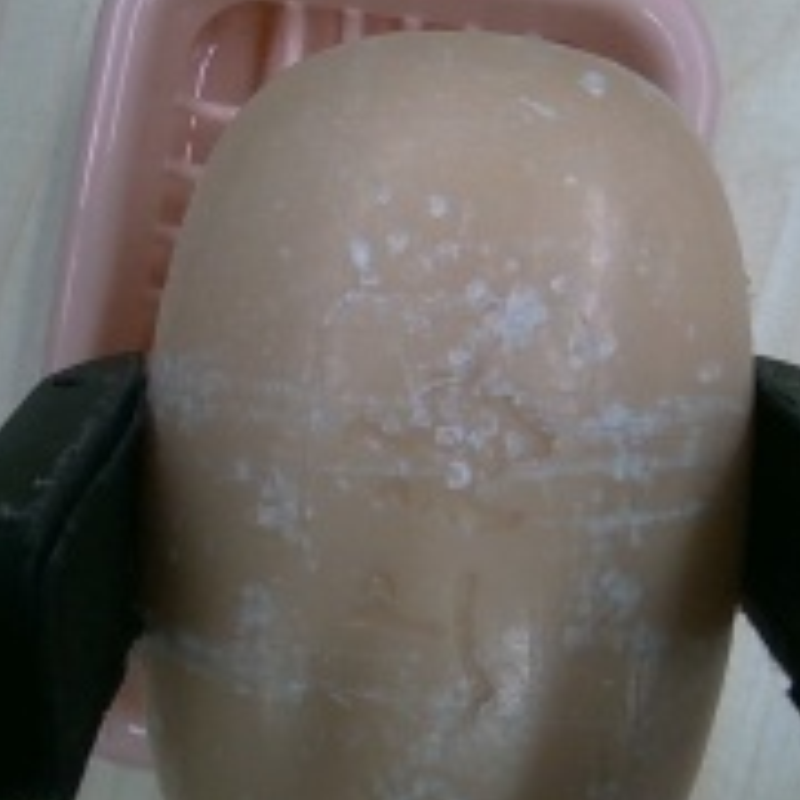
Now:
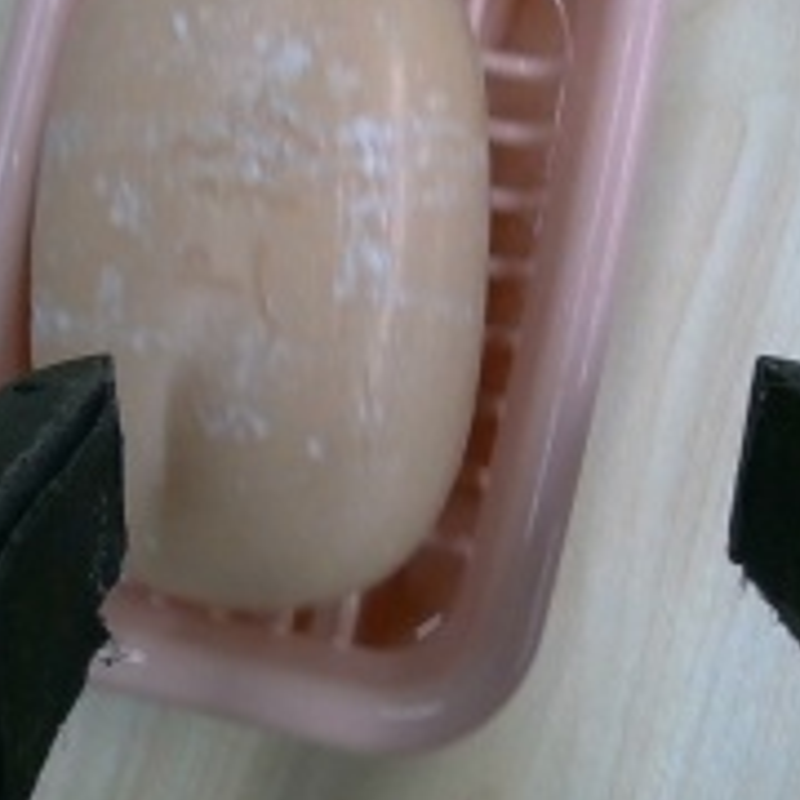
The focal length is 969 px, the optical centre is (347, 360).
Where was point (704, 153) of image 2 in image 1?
[747, 222]
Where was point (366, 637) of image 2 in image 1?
hidden
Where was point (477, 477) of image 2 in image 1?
hidden
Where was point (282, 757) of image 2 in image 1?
out of view
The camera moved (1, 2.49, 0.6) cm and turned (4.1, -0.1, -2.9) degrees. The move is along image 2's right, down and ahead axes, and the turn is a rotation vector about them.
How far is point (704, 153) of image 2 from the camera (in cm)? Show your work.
In image 1: (747, 222)
Lens distortion: small
Corrected for the turn = (747, 222) rotated by (-4.1, 0.1, 2.9) degrees = (751, 312)
Shift in y = 312 − 153 = 159 px
Pixels from centre = 312 − 360 = -48 px
Depth = (focal length × move down − pixels from centre × move ahead) / shift = (969 × 2.49 − (-48) × 0.6) / 159 = (2412.81 − (-28.8)) / 159 = 2441.61 / 159 = 15.4 cm
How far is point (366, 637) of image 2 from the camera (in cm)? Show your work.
In image 1: hidden, so can't triangulate
Estimated depth ≈ 13.0 cm
